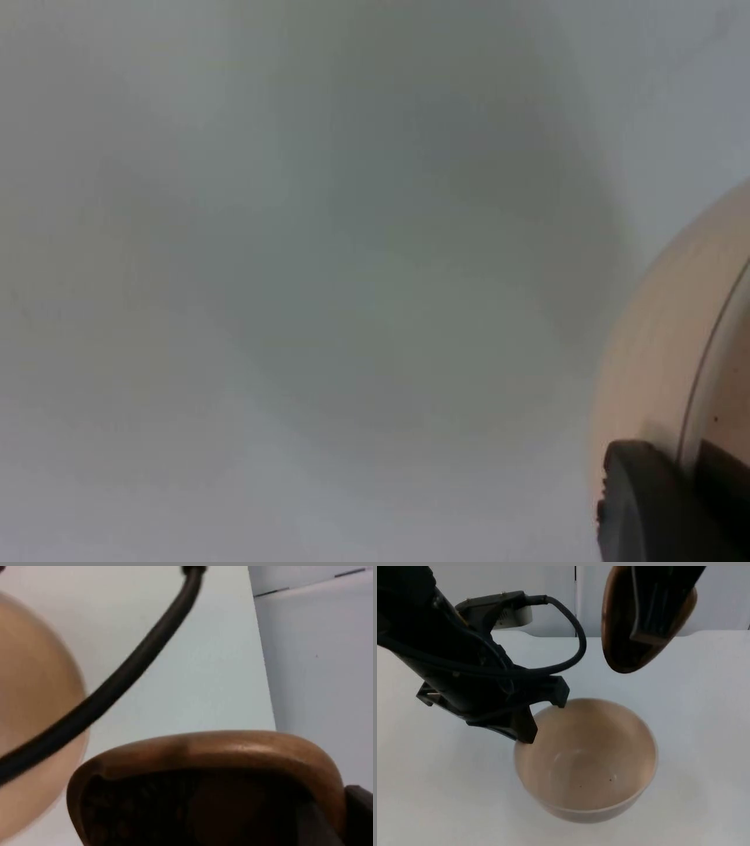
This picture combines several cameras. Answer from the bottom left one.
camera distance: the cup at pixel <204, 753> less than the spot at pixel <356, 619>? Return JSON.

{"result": true}

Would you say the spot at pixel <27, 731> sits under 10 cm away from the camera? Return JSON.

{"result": false}

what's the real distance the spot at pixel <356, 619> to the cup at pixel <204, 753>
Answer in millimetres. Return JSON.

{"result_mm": 491}

